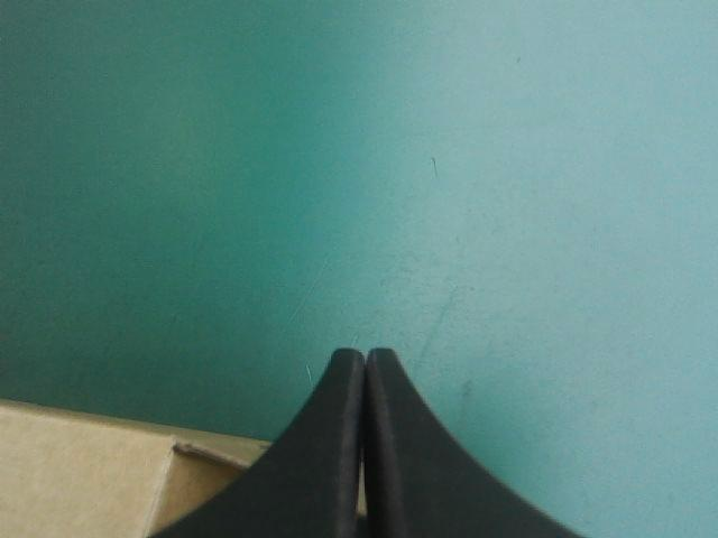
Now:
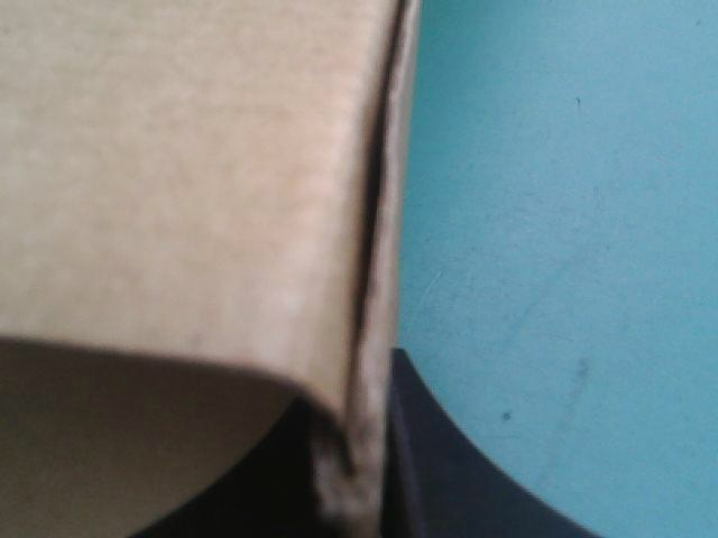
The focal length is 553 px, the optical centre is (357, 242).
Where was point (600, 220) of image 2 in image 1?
[464, 266]
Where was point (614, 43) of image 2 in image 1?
[454, 97]
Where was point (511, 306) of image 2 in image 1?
[410, 352]
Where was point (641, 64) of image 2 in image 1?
[477, 114]
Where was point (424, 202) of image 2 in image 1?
[332, 279]
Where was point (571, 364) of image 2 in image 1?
[458, 388]
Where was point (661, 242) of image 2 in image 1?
[509, 276]
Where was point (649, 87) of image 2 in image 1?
[486, 136]
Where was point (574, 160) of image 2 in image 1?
[438, 217]
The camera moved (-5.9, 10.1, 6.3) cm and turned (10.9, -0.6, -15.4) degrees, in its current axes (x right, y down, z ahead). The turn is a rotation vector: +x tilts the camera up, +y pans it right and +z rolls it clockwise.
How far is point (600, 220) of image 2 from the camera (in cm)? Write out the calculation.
In image 1: (464, 266)
Lens distortion: small
Corrected for the turn = (464, 266) rotated by (-10.9, 0.6, 15.4) degrees = (448, 402)
Disparity in y = 402 − 220 = 182 px
Pixels from centre = 402 − 242 = 160 px
Depth = (focal length × move down − pixels from centre × move ahead) ÷ disparity = (553 × 10.1 − 160 × 6.3) ÷ 182 = (5585.3 − 1008) ÷ 182 = 4577.3 ÷ 182 = 25.2 cm
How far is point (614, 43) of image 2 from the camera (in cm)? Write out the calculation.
In image 1: (454, 97)
Lens distortion: small
Corrected for the turn = (454, 97) rotated by (-10.9, 0.6, 15.4) degrees = (478, 235)
Disparity in y = 235 − 43 = 192 px
Pixels from centre = 235 − 242 = -7 px
Depth = (focal length × move down − pixels from centre × move ahead) ÷ disparity = (553 × 10.1 − (-7) × 6.3) ÷ 192 = (5585.3 − (-44.1)) ÷ 192 = 5629.4 ÷ 192 = 29.3 cm
